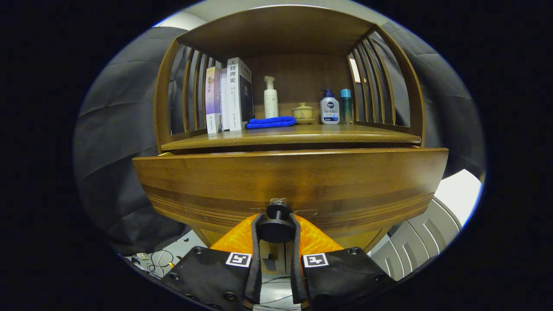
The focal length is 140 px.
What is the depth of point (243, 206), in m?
0.158
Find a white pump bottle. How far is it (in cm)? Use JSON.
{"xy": [269, 93], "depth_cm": 40.0}
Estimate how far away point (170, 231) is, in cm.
64.2
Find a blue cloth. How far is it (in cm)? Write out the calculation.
Position in the image: (281, 121)
Opposite edges: (247, 124), (295, 120)
Size in the image = √((295 − 247)² + (124 − 120)²) = 48 px
Physical size ≈ 13.2 cm
Depth = focal length × physical size / size in the image = 140 × 13.2 / 48 = 38.5 cm
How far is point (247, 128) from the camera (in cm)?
37.5
